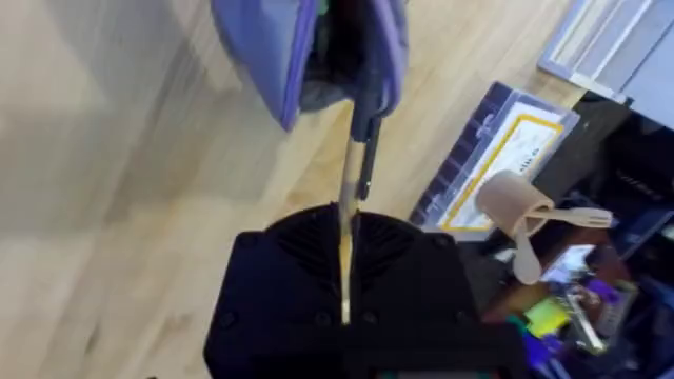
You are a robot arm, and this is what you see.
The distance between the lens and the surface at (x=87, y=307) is 33.7 cm.
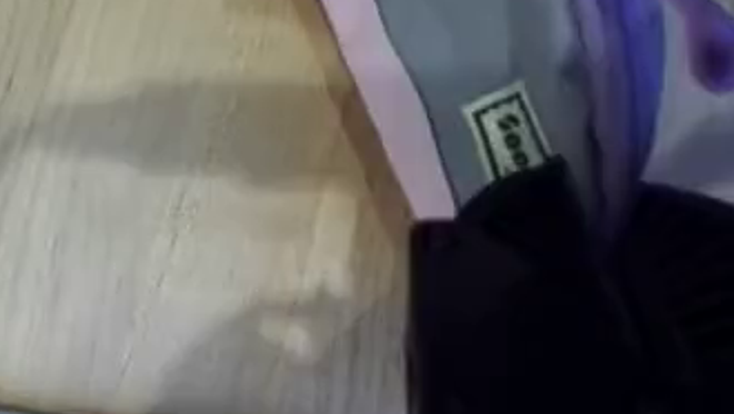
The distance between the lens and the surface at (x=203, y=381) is 25.8 cm.
